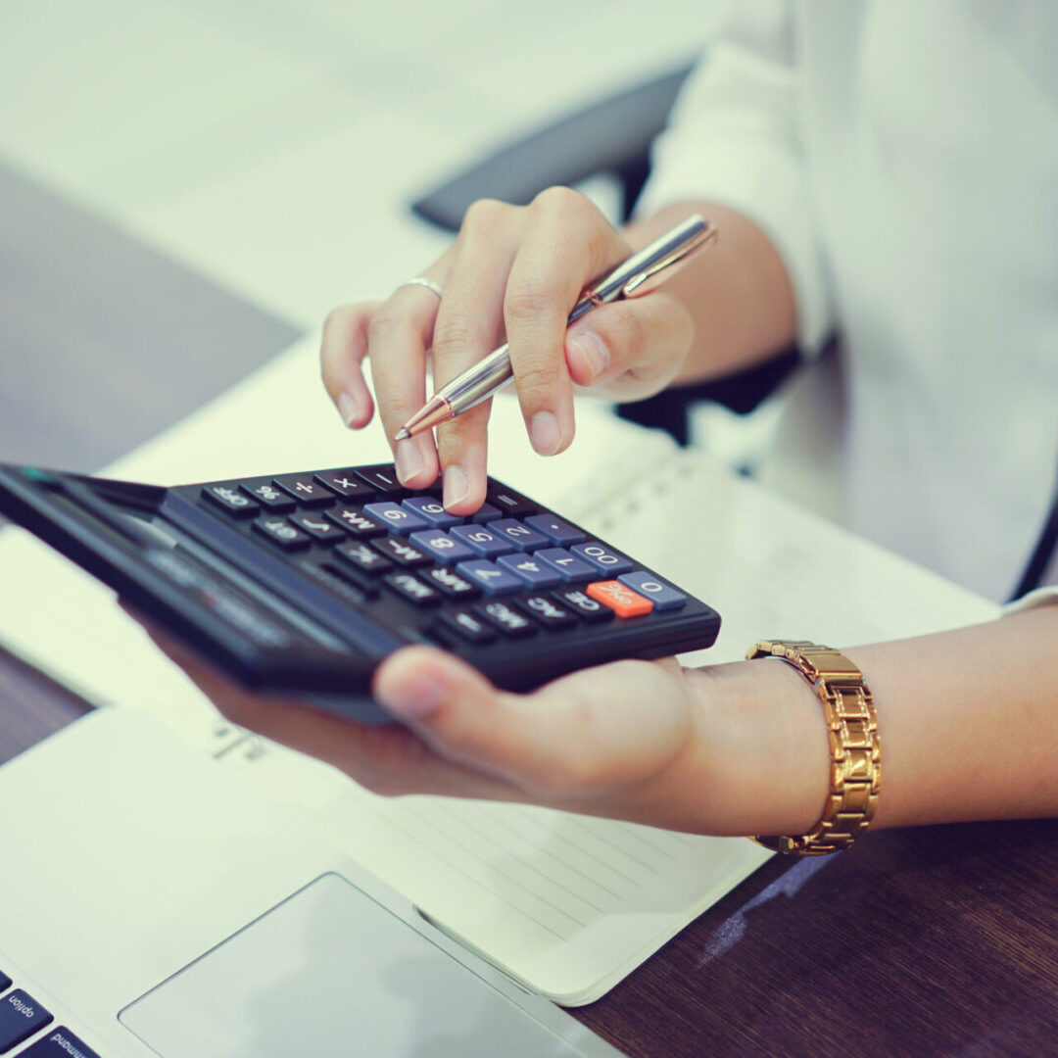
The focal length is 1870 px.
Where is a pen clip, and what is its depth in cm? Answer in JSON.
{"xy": [668, 264], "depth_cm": 61.8}
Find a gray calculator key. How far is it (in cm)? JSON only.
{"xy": [653, 590], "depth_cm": 49.8}
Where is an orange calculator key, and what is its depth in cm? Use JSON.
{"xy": [620, 598], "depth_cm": 49.1}
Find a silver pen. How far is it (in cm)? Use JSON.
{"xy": [594, 296], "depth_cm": 59.9}
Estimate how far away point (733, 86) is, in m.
0.813
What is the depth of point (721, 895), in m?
0.518
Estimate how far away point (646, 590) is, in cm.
49.8
